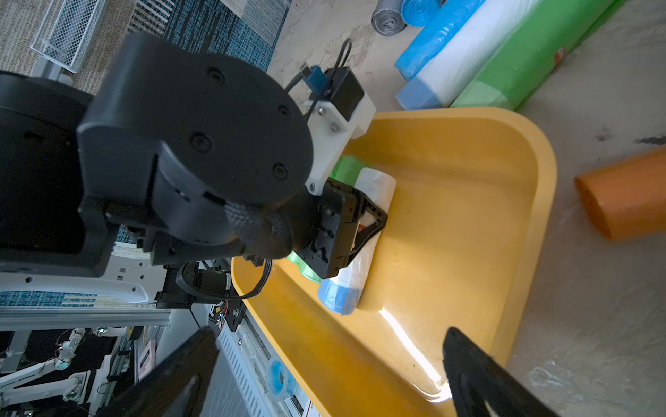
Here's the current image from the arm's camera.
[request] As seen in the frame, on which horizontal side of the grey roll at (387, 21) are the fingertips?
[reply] left
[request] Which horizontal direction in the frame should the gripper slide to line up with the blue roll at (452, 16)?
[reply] right
